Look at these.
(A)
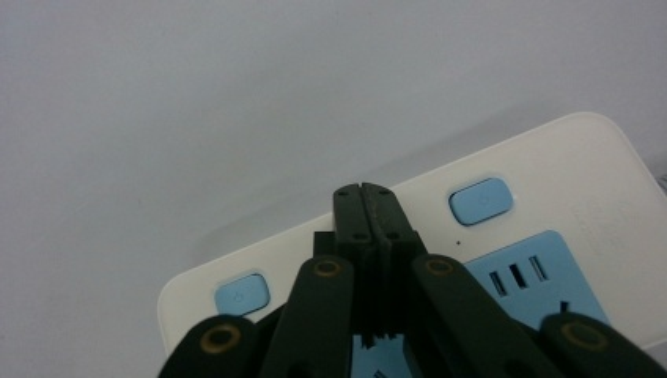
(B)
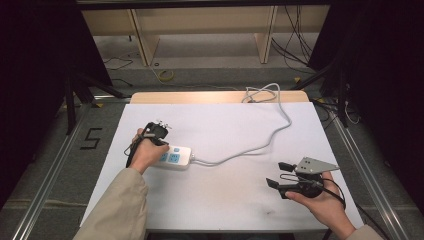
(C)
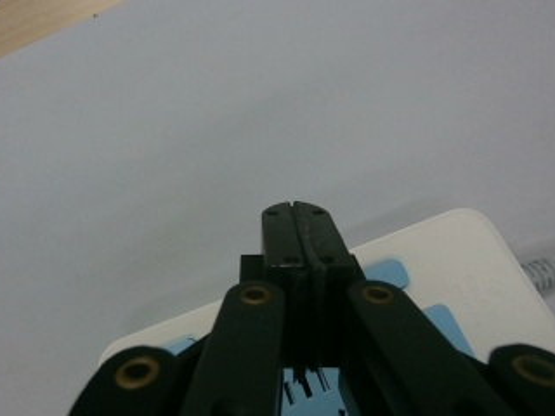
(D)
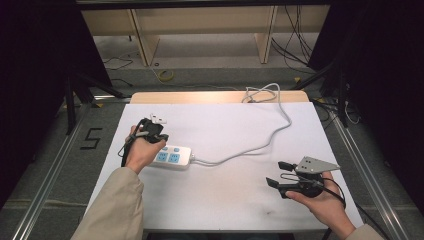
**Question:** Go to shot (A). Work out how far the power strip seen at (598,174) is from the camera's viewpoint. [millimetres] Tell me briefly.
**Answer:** That's 105 mm.

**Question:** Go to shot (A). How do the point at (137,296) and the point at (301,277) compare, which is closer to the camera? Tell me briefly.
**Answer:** The closer one is the point at (301,277).

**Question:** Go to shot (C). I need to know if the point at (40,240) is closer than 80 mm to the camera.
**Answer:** no

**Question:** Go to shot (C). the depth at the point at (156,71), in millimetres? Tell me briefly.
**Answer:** Roughly 236 mm from the viewpoint.

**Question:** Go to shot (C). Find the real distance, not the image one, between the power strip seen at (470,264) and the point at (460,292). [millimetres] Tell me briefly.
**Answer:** About 12 mm.

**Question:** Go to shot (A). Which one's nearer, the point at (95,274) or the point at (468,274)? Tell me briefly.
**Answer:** The point at (468,274), by the look of it.

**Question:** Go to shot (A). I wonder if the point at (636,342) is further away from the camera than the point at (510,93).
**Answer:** no

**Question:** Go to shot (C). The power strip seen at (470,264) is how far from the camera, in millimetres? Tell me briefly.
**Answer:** Maybe 146 mm.

